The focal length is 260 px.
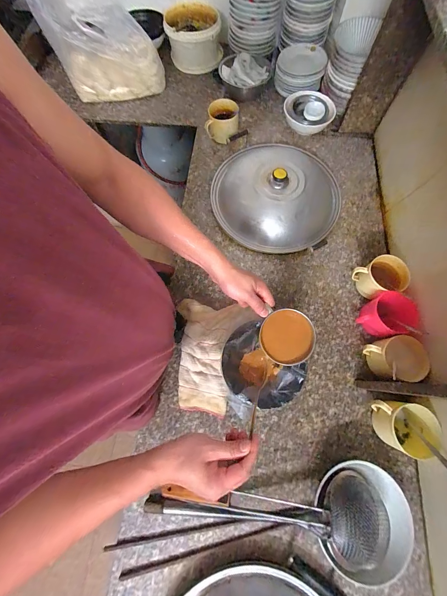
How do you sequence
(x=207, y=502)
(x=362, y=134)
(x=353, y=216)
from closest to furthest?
(x=207, y=502), (x=353, y=216), (x=362, y=134)

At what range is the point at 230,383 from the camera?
585 millimetres

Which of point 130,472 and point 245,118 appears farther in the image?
point 245,118

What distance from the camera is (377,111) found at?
0.758m

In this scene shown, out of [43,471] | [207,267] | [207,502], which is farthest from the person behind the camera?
[207,502]

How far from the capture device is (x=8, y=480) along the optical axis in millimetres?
247

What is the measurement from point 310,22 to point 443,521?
140.1 cm

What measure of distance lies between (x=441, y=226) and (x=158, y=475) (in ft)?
2.598

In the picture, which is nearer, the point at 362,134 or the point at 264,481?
the point at 264,481

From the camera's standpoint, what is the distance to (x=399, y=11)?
53.2 centimetres

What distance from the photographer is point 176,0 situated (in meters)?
0.911

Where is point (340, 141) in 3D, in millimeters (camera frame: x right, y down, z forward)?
(418, -560, 839)

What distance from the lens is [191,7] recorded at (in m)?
0.905

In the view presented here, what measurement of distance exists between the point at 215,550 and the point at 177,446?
346mm

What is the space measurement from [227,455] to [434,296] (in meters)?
0.588

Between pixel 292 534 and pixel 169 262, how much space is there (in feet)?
2.233

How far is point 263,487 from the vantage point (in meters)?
0.598

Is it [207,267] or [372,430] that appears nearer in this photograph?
[207,267]

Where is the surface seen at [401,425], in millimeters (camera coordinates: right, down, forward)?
(411, 288, 600)

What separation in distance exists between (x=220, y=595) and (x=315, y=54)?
58.65 inches

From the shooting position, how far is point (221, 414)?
0.627 metres

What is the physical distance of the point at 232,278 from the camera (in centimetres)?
46.4

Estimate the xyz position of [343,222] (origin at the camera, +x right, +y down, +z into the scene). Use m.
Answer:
(0.370, -0.236, 0.752)
